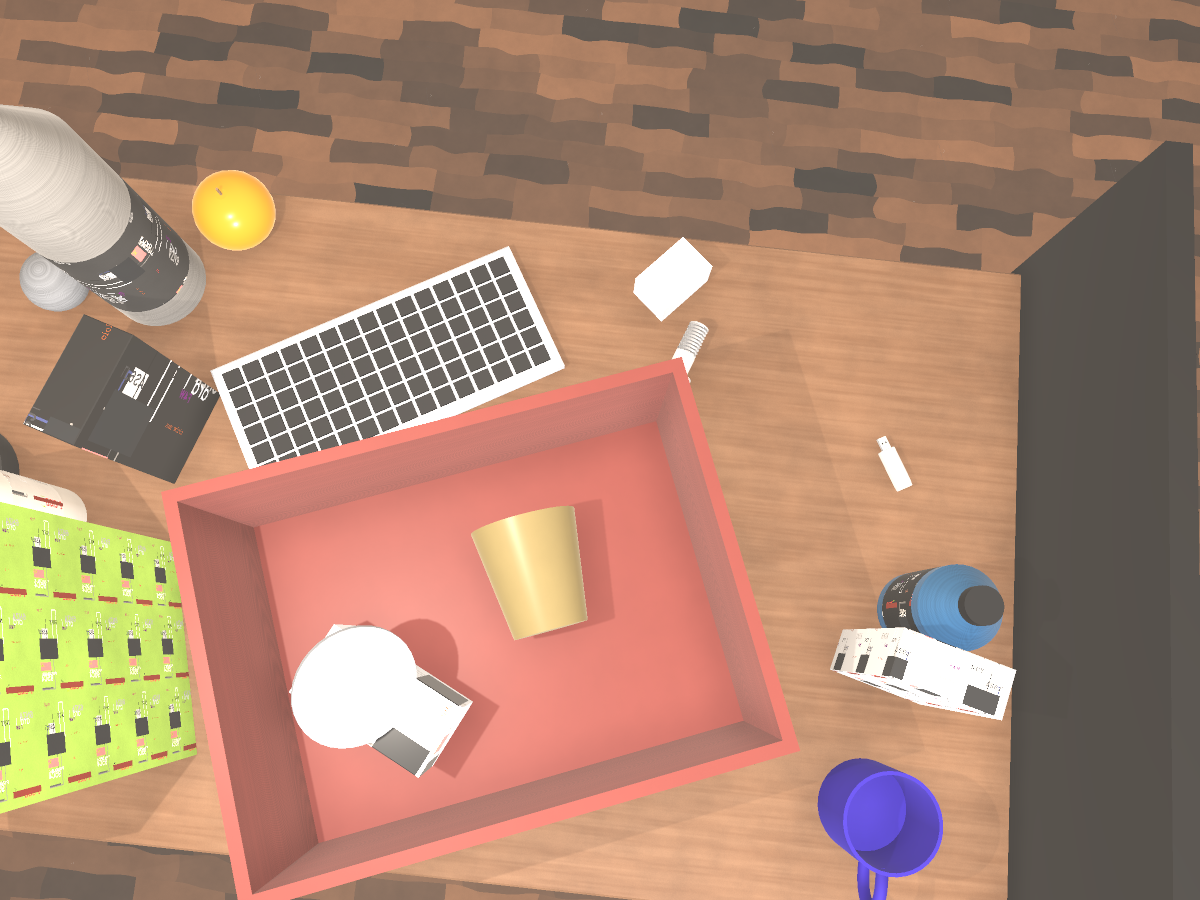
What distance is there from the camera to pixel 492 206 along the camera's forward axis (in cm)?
173.9

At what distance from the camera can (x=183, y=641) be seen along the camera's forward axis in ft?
2.76

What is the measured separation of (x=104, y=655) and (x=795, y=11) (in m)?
1.68

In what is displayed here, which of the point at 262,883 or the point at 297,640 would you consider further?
the point at 297,640

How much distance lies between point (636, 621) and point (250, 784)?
13.41 inches

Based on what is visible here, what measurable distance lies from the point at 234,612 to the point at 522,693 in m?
0.25

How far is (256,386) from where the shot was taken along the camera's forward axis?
0.88 metres

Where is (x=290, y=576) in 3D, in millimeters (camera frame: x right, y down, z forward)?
(-278, 114, 856)

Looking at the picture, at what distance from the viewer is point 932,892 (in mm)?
817

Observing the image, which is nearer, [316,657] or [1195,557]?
[1195,557]

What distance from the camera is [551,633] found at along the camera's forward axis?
0.85m

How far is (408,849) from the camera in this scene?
2.155 feet

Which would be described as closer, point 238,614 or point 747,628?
point 747,628

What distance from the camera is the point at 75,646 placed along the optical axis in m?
0.66

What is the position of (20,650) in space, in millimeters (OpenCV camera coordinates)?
(-362, 125, 596)

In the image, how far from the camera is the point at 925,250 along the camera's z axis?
1.74 metres

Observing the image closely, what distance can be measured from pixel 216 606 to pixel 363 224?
1.309ft
